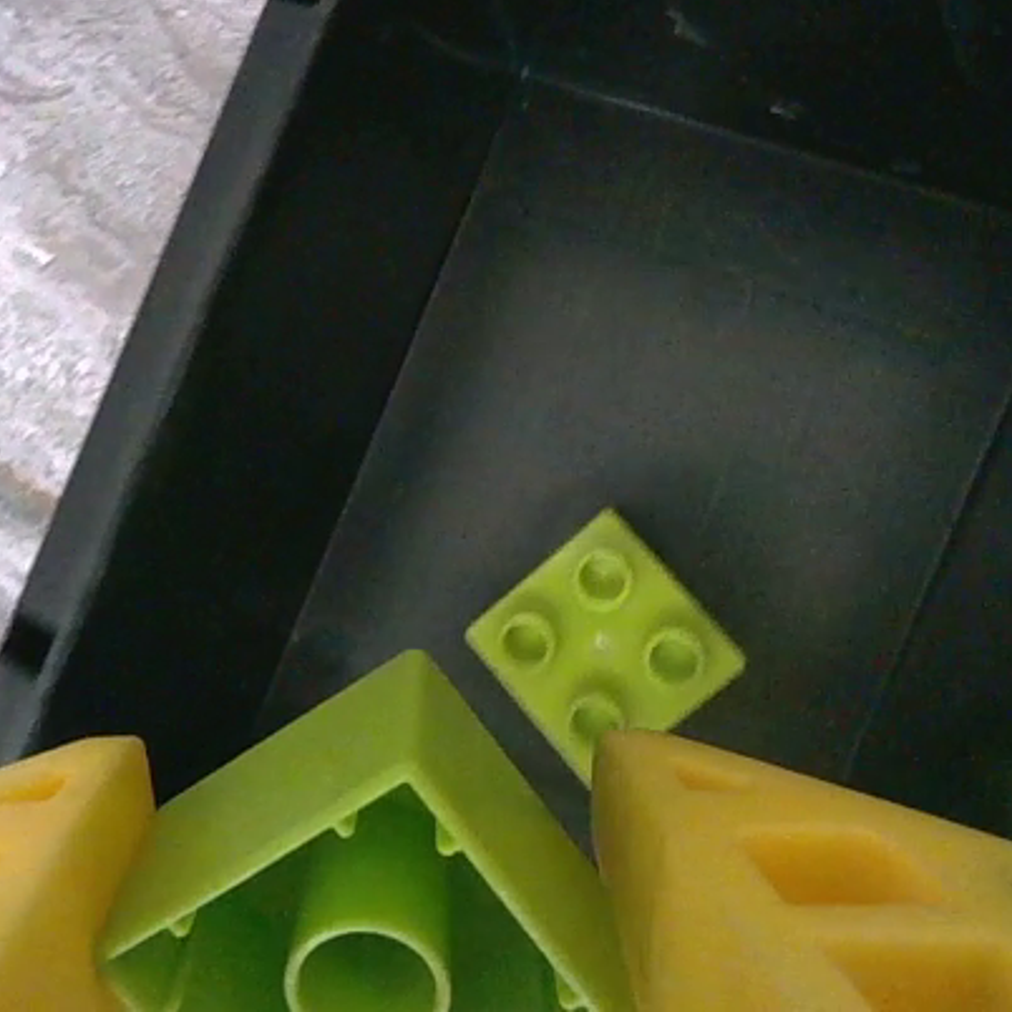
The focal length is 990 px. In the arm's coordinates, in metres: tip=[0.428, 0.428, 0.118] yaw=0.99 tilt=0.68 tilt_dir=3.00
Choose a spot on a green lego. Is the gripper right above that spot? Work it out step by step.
Green lego: pixel (600, 645)
Spot straight below the gripper: (372, 781)
Gap right in the image ~ 0.015 m
Gap up in the image ~ 0.008 m
Image right, in the arm's axes = (cos(yaw), sin(yaw)) = (cos(0.99), sin(0.99)) = (0.549, 0.836)
Image up, in the arm's axes = (-sin(yaw), cos(yaw)) = (-0.836, 0.549)
Move = gap right * image right + gap up * image up = 0.015 * (0.549, 0.836) + 0.008 * (-0.836, 0.549) = (0.002, 0.017) m
Goal = tip + move = (0.428, 0.428) + (0.002, 0.017) = (0.430, 0.445) m
Distance to move = sqrt(0.002**2 + 0.017**2) = 0.017 m
Lined up (within 0.02 m)? 0.017 < 0.02, so yes
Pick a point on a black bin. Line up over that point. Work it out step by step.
Black bin: pixel (701, 192)
Spot straight below the gripper: (372, 781)
Gap right in the image ~ 0.035 m
Gap up in the image ~ 0.087 m
Image right, in the arm's axes = (cos(yaw), sin(yaw)) = (cos(0.99), sin(0.99)) = (0.549, 0.836)
Image up, in the arm's axes = (-sin(yaw), cos(yaw)) = (-0.836, 0.549)
Move = gap right * image right + gap up * image up = 0.035 * (0.549, 0.836) + 0.087 * (-0.836, 0.549) = (-0.054, 0.077) m
Goal = tip + move = (0.428, 0.428) + (-0.054, 0.077) = (0.374, 0.505) m
Distance to move = sqrt((-0.054)**2 + 0.077**2) = 0.094 m
Lined up before the move (within 0.02 m)? 0.094 >= 0.02, so no
